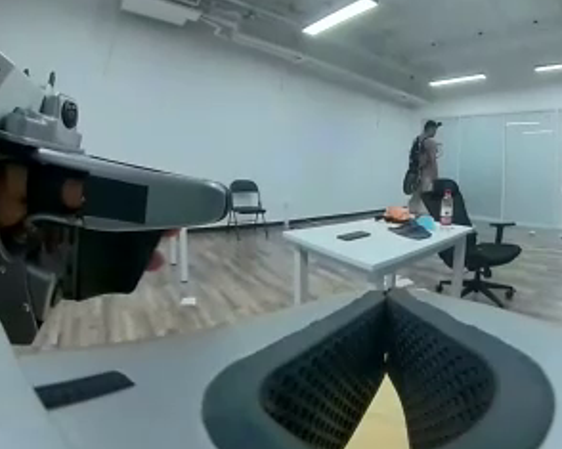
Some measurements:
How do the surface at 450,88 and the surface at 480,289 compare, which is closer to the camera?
The surface at 480,289
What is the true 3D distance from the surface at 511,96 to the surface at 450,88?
Approx. 1.54 m
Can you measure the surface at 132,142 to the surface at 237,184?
Approx. 1.57 m
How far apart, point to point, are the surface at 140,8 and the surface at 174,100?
Approx. 1.30 m
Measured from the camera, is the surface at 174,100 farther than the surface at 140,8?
Yes
